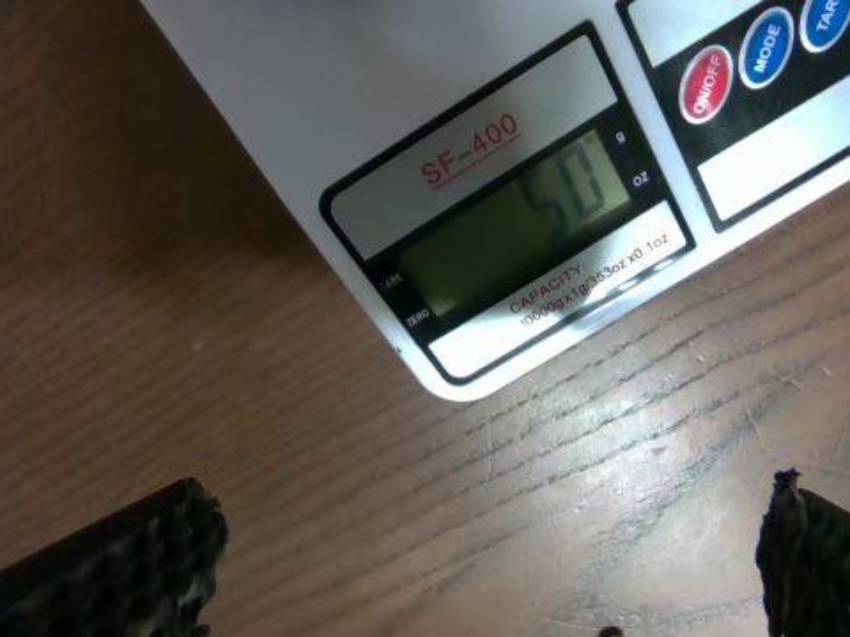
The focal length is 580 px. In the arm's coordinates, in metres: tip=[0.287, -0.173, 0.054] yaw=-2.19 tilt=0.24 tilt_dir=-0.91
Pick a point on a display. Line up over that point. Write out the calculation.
Display: pixel (489, 248)
Going straight down, the gripper lands at: (477, 407)
Gap right in the picture ≈ 0.002 m
Gap up in the picture ≈ 0.040 m
Picture right, in the arm's axes = (cos(yaw), sin(yaw)) = (cos(-2.19), sin(-2.19)) = (-0.580, -0.814)
Picture up, in the arm's axes = (-sin(yaw), cos(yaw)) = (0.814, -0.580)
Move = gap right × picture right + gap up × picture up = 0.002 × (-0.580, -0.814) + 0.040 × (0.814, -0.580) = (0.031, -0.025) m
Goal = tip + move = (0.287, -0.173) + (0.031, -0.025) = (0.318, -0.198) m
Distance to move = √(0.031² + (-0.025)²) = 0.040 m
Already lined up (within 0.02 m)? 0.040 ≥ 0.02, so no
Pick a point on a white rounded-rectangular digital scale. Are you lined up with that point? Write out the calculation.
White rounded-rectangular digital scale: pixel (525, 153)
Going straight down, the gripper lands at: (477, 407)
Gap right in the picture ≈ 0.009 m
Gap up in the picture ≈ 0.061 m
Picture right, in the arm's axes = (cos(yaw), sin(yaw)) = (cos(-2.19), sin(-2.19)) = (-0.580, -0.814)
Picture up, in the arm's axes = (-sin(yaw), cos(yaw)) = (0.814, -0.580)
Move = gap right × picture right + gap up × picture up = 0.009 × (-0.580, -0.814) + 0.061 × (0.814, -0.580) = (0.044, -0.043) m
Goal = tip + move = (0.287, -0.173) + (0.044, -0.043) = (0.331, -0.216) m
Distance to move = √(0.044² + (-0.043)²) = 0.062 m
Lined up (within 0.02 m)? 0.062 ≥ 0.02, so no
